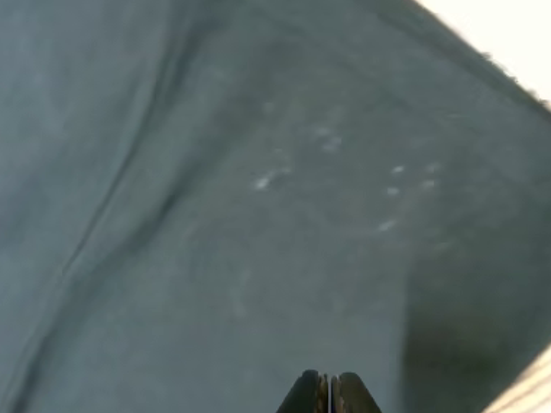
Question: The flat cloth at 187,184: less than 40 centimeters from camera?
Answer: yes

Question: Estimate depth: the surface at 486,148.
Answer: 13.3 centimeters

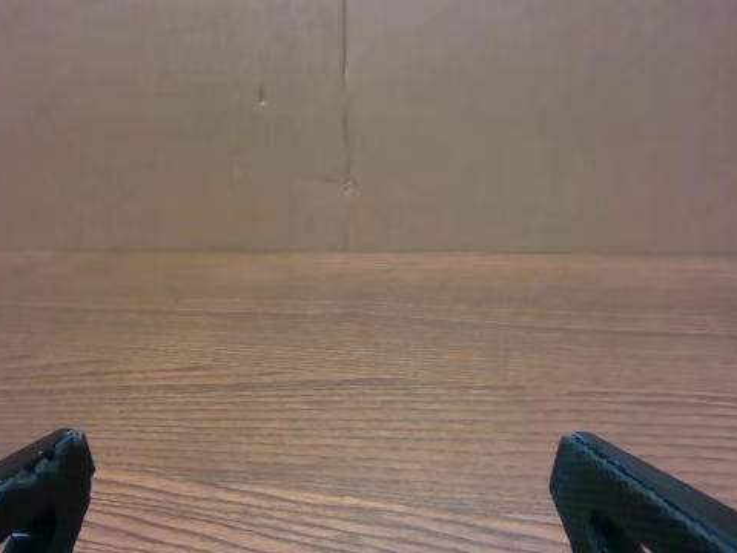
Question: The brown cardboard wall at 343,125: less than 40 centimeters from camera?
Answer: no

Question: Estimate depth: the surface at 76,71.
Answer: 58.7 centimeters

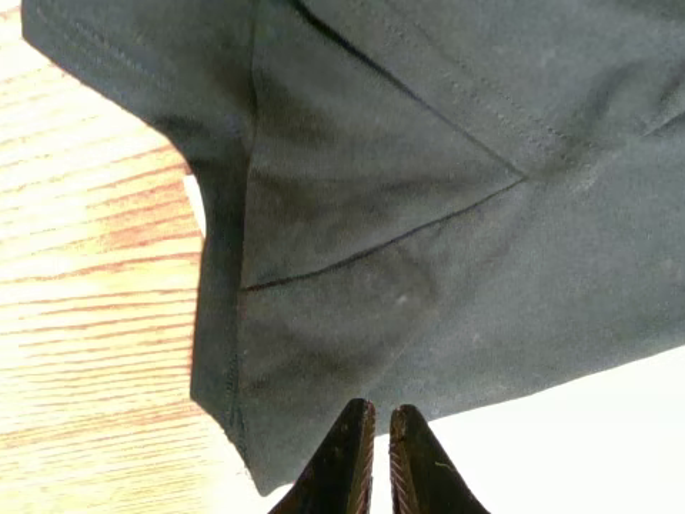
Question: The sleeve at 141,57: less than 26 centimeters from camera?
Answer: yes

Question: Estimate depth: the surface at 363,53.
Answer: 16.1 centimeters

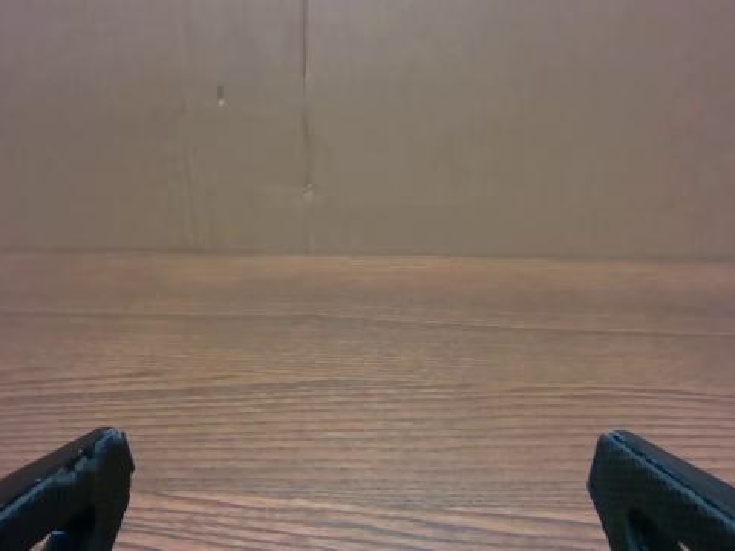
Question: The surface at 219,39: less than 110 centimeters from camera?
Answer: yes

Question: Estimate depth: the surface at 686,482.
Answer: 7.0 centimeters

